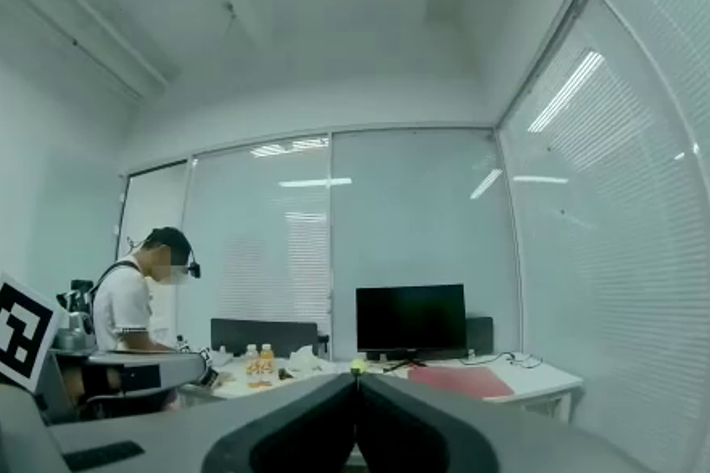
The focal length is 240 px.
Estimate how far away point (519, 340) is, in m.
1.399
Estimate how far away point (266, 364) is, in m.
1.069
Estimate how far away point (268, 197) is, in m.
1.763
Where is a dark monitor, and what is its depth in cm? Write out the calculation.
Location: (398, 319)
Edges: (358, 321), (464, 317)
Size in pixels = √((464 − 358)² + (321 − 317)²) = 106 px
Physical size ≈ 61.2 cm
Distance = focal length × physical size / size in pixels = 240 × 61.2 / 106 = 138.6 cm
